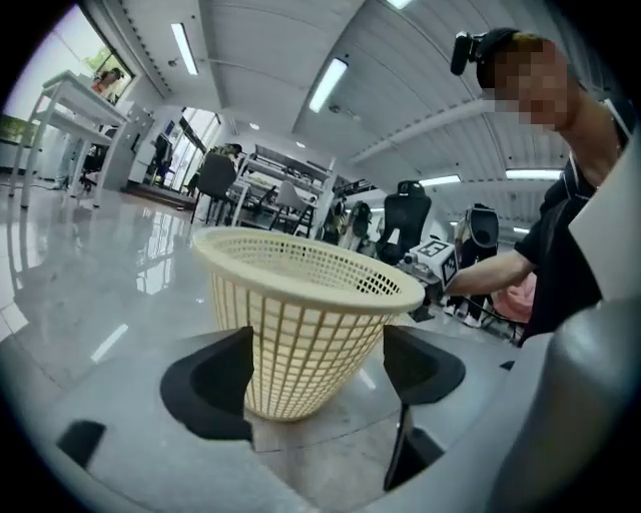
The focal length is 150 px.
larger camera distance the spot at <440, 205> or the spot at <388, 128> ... spot at <440, 205>
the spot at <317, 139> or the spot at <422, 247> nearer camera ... spot at <422, 247>
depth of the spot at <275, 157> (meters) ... 3.15
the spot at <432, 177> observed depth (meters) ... 3.22
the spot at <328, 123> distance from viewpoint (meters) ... 2.79
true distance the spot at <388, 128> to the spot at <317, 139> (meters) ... 1.90
